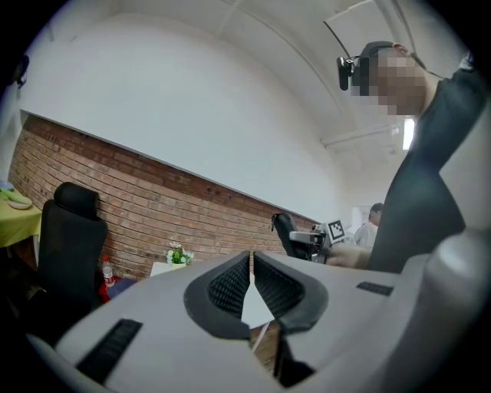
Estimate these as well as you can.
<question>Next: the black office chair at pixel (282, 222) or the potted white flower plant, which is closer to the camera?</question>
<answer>the black office chair</answer>
